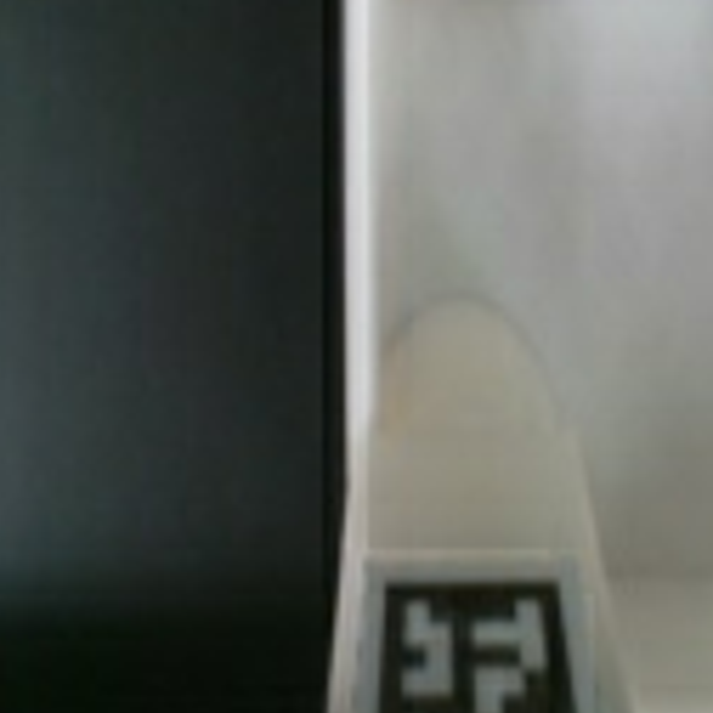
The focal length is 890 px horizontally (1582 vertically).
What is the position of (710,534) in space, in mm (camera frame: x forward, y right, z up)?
(154, 62, -18)

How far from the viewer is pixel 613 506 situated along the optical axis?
15.5cm

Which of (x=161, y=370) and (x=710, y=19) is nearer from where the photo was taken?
(x=710, y=19)

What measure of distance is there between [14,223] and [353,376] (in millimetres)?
70

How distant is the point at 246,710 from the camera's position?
0.170 m

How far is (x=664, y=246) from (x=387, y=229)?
46mm

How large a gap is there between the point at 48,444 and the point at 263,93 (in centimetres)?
5.3

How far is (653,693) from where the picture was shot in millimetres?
138

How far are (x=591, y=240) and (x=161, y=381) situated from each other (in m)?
0.075

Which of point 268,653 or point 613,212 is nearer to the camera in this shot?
point 613,212

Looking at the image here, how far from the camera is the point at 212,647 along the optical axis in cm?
16.8

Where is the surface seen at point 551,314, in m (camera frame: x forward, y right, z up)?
(0.148, 0.033, 0.004)

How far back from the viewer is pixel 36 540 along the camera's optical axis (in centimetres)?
16.6

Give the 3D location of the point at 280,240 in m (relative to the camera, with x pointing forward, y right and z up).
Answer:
(0.150, -0.013, 0.011)

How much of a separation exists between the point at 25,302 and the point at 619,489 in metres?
0.104

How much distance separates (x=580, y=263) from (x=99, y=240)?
8.0 centimetres

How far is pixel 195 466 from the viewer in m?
0.160

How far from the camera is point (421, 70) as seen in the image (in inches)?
5.56

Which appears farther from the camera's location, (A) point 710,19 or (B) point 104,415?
(B) point 104,415

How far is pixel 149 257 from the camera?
15.3 cm

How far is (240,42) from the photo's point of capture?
14.4 cm
